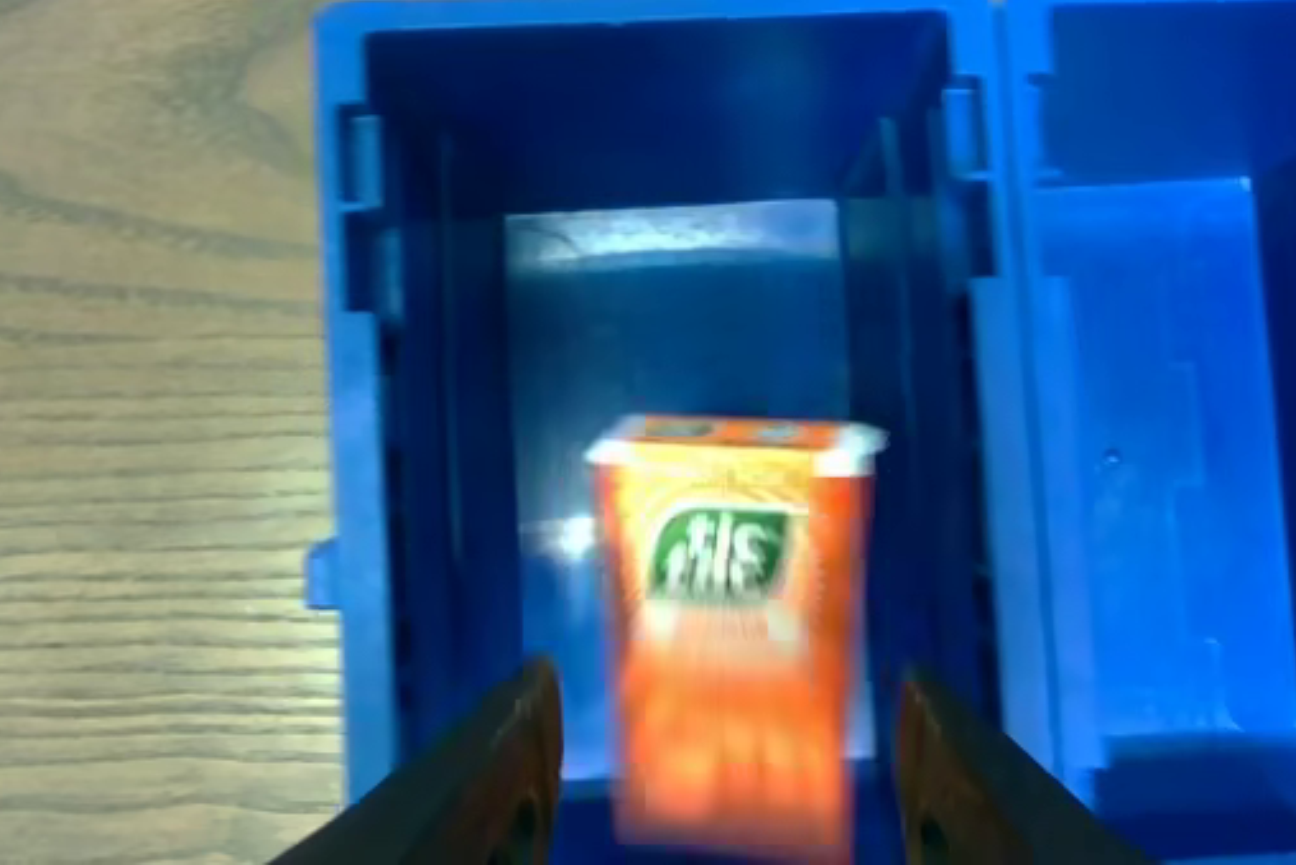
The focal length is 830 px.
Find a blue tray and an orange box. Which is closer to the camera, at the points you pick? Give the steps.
Blue tray: pixel (679, 26), depth: about 12.2 cm
Orange box: pixel (733, 613), depth: about 14.5 cm
Depths: 12.2 < 14.5
Closer: blue tray
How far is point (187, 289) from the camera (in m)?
0.199
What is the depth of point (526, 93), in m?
0.137
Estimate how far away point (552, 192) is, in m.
0.184
